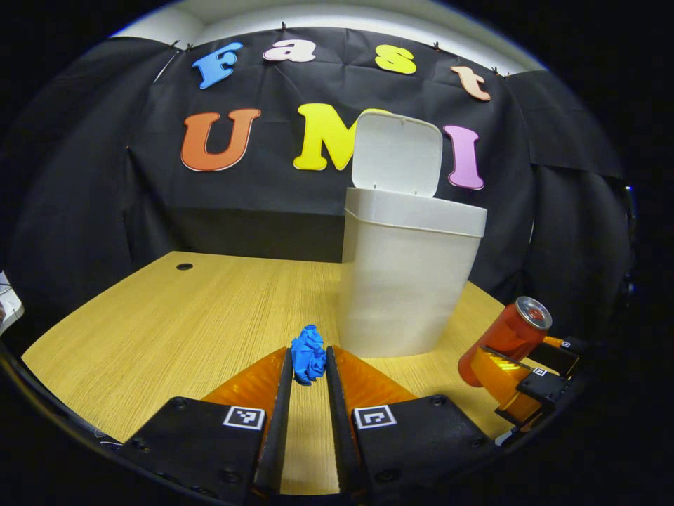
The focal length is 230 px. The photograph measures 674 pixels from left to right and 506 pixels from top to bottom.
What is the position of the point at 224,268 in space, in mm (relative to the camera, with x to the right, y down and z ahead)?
(-327, 49, 594)

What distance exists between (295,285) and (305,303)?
90 millimetres

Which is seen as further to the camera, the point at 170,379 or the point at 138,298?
the point at 138,298

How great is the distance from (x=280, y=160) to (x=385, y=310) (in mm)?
593

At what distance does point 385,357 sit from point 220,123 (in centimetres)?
86.8

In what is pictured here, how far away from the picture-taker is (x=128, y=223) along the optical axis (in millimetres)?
568

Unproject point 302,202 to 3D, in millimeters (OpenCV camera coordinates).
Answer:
(-105, -180, 685)

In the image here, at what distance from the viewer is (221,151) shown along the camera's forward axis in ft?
1.938

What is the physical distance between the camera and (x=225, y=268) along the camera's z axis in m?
0.595

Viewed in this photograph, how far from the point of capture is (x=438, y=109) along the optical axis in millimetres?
683

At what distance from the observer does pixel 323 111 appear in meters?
0.611

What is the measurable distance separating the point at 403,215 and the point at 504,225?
82.3cm

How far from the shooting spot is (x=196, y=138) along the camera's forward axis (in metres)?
0.556

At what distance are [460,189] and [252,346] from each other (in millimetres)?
883

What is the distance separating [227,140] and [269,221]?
1.146ft

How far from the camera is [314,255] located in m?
0.739

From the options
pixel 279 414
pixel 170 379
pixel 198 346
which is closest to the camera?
pixel 279 414

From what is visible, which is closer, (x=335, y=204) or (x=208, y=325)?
(x=208, y=325)

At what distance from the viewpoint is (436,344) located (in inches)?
13.50

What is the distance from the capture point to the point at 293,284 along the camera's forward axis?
56.3 cm

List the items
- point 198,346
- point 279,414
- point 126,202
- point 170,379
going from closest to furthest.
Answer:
point 279,414, point 170,379, point 198,346, point 126,202

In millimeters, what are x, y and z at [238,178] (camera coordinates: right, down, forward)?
(-306, -273, 625)
